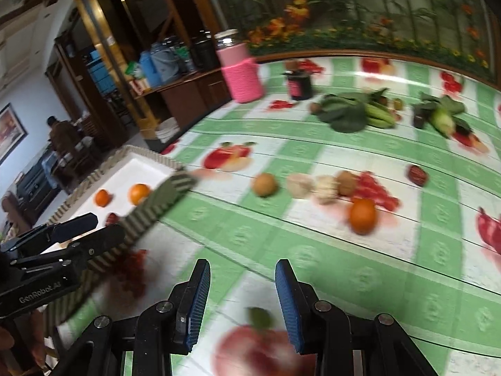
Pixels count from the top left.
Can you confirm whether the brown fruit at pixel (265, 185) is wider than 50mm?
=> no
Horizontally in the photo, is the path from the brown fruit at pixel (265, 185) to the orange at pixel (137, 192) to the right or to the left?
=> left
